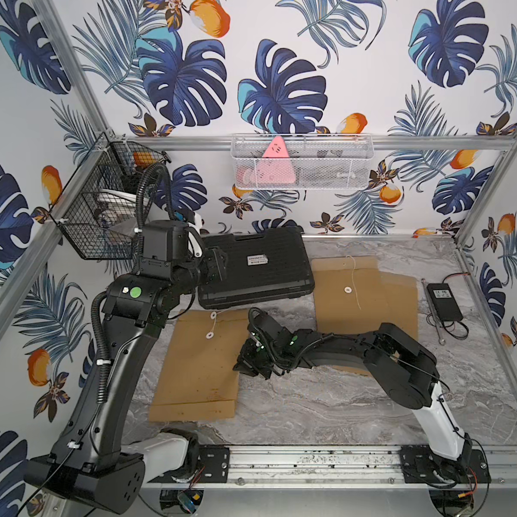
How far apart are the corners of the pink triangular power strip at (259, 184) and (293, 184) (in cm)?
9.6
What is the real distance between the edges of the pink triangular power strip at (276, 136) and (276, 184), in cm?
12.9
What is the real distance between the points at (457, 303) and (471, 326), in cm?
7.9
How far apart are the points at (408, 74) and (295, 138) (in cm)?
33.2
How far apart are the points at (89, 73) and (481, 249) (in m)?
1.309
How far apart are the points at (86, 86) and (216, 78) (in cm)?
33.6
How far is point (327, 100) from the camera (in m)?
0.873
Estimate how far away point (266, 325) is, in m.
0.733
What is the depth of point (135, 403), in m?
0.854
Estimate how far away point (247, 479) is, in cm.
75.1
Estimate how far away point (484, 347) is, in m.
0.958
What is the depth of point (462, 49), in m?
0.783
